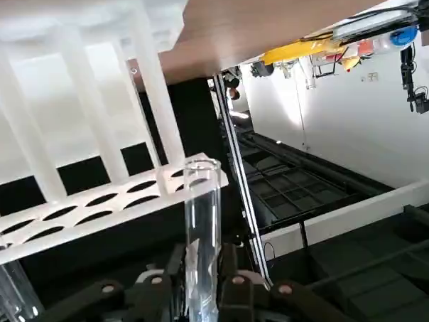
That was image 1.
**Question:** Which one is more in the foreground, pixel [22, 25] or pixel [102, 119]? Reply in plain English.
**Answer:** Pixel [22, 25] is closest.

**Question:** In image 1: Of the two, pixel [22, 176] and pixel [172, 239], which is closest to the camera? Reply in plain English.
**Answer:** The closer one is pixel [22, 176].

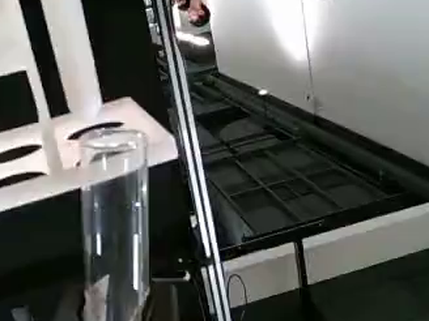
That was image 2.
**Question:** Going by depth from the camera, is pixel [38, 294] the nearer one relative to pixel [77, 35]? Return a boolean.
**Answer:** False

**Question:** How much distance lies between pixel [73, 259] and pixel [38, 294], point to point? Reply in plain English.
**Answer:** It's about 0.147 m.

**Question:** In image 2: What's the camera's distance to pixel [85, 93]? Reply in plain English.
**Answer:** Around 0.124 m.

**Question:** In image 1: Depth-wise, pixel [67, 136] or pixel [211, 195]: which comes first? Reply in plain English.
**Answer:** Pretty sure it's pixel [211, 195].

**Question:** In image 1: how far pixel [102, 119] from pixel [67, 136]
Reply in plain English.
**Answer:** It comes to 0.046 m.

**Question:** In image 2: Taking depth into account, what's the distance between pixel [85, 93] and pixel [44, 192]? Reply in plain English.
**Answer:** Estimated: 0.034 m.

